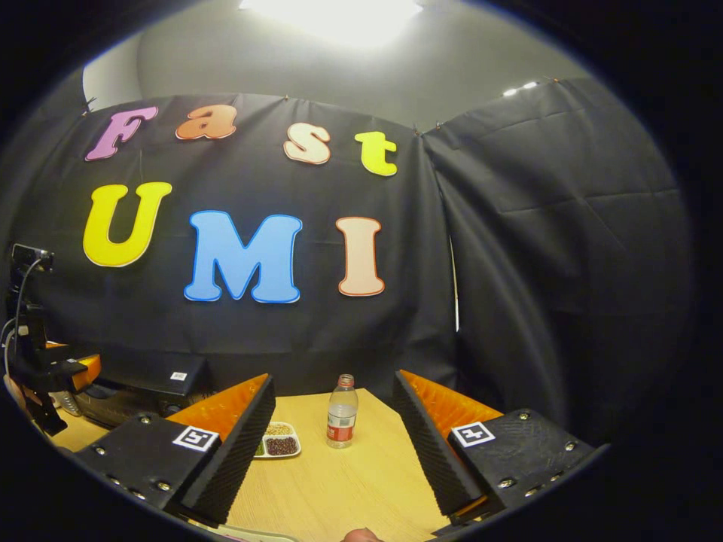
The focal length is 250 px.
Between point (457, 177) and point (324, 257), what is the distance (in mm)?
667

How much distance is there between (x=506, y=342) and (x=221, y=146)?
3.921 feet

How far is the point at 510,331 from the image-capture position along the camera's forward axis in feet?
2.22

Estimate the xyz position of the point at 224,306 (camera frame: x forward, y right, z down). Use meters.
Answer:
(0.574, -0.372, 0.111)

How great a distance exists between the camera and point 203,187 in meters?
0.56

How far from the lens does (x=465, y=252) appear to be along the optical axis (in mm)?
849

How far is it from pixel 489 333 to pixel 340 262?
591 millimetres

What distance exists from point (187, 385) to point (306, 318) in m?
0.41

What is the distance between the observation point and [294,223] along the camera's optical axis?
2.250 ft

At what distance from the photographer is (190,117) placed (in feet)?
1.73

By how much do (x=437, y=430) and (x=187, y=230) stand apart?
720mm

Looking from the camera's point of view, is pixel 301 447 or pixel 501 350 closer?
pixel 301 447

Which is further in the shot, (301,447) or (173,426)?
(301,447)

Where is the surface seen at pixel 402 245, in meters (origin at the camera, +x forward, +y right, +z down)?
(0.859, 0.150, -0.103)

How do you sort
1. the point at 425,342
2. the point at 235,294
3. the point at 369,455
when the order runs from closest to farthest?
1. the point at 369,455
2. the point at 235,294
3. the point at 425,342

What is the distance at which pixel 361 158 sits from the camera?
83.0 cm

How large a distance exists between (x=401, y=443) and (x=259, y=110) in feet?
4.11

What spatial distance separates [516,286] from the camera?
691mm

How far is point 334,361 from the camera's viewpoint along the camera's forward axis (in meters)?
0.71

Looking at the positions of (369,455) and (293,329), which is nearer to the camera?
(369,455)

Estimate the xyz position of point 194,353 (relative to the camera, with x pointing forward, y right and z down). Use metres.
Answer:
(0.517, -0.457, 0.263)

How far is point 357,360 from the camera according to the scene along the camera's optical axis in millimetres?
742

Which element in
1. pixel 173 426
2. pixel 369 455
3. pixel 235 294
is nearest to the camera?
pixel 173 426
